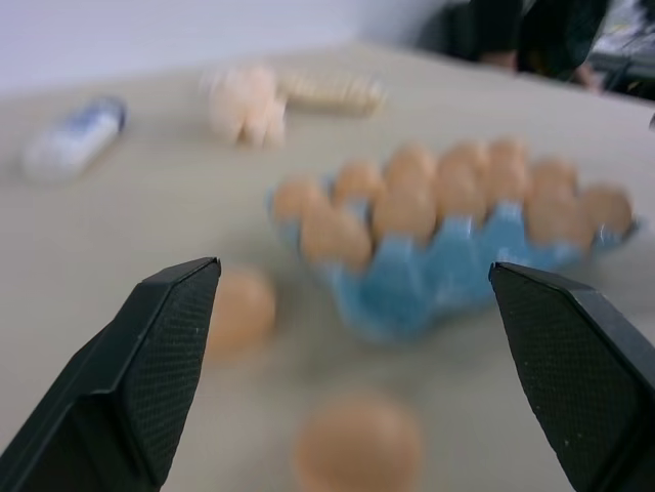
Prompt: Distance to the spot at column 491, row 222 exceeds distance to the spot at column 114, row 443 by how much, in m? Just the number.
Response: 0.190

Prompt: Which is at a greater distance from the camera, the spot at column 602, row 406 or the spot at column 567, row 192?
Response: spot at column 567, row 192

Prompt: In this image, which is closer: the spot at column 522, row 282 or the spot at column 641, row 352?
Response: spot at column 641, row 352

